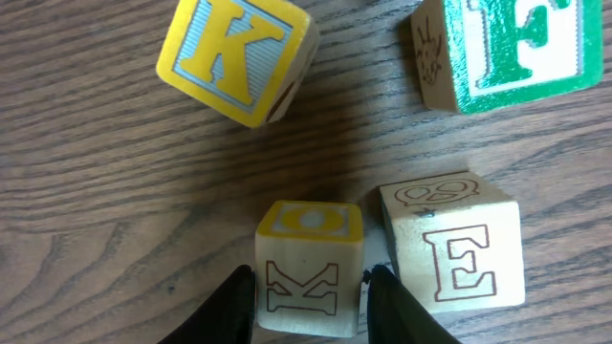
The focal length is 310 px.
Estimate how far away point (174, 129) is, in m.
0.110
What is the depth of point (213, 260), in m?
0.122
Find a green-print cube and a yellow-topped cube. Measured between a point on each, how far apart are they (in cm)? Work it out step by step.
Green-print cube: pixel (511, 52), depth ≈ 6.5 cm
Yellow-topped cube: pixel (309, 238), depth ≈ 8.3 cm
Difference across the image ≈ 6.0 cm
Depth difference = 8.3 - 6.5 = 1.8 cm
Distance = √(difference across the image² + depth difference²) = √(6.0² + 1.8²) = 6.3 cm
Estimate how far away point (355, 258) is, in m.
0.082
